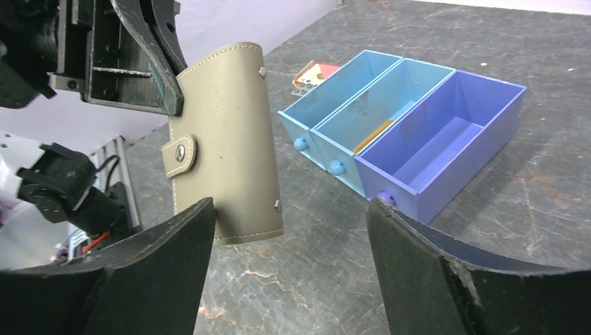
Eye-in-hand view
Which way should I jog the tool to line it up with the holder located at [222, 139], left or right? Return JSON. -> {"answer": "left"}
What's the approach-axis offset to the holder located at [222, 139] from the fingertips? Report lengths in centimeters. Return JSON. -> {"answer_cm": 3.0}
